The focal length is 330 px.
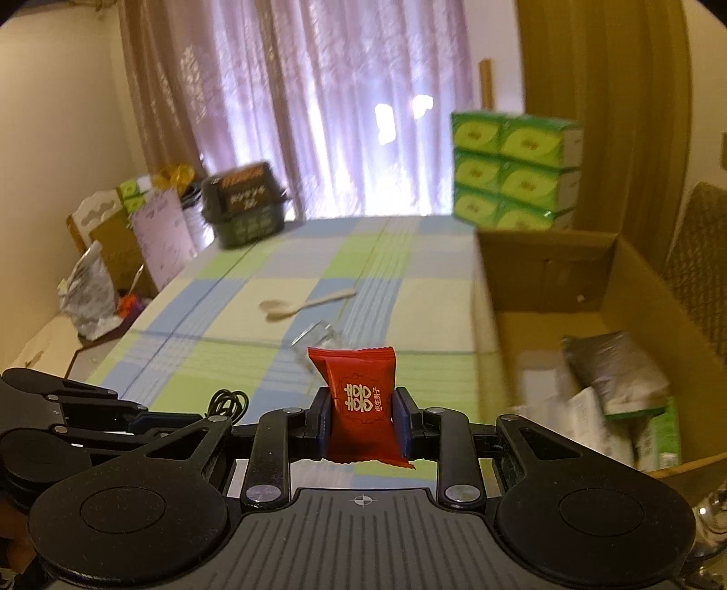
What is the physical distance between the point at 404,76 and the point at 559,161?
3.710 ft

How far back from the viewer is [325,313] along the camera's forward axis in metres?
0.519

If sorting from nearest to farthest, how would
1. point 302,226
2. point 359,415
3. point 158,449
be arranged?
point 158,449 → point 359,415 → point 302,226

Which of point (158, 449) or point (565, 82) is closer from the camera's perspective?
point (158, 449)

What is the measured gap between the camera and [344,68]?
49.67 inches

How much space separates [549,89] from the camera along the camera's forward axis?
53.6cm

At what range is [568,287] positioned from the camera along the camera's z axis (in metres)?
0.415

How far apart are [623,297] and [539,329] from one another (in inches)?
5.16

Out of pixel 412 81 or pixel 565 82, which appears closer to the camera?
pixel 565 82

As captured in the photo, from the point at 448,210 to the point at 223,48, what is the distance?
142.7 cm

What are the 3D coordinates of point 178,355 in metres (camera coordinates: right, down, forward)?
(-0.289, 0.064, 0.478)

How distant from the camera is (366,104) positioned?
136.5 cm

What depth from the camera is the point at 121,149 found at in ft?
5.019

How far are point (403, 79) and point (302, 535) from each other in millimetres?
1638

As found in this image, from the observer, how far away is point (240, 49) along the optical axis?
1.190m

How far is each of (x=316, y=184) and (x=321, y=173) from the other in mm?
63

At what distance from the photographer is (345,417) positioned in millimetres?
137

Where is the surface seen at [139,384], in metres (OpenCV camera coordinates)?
(-0.338, 0.107, 0.430)

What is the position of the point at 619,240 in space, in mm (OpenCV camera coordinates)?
(343, -99, 352)

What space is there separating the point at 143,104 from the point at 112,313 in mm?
1330

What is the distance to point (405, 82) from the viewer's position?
1.261 metres

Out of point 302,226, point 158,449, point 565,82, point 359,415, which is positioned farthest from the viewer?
point 302,226

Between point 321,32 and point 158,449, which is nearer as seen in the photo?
point 158,449
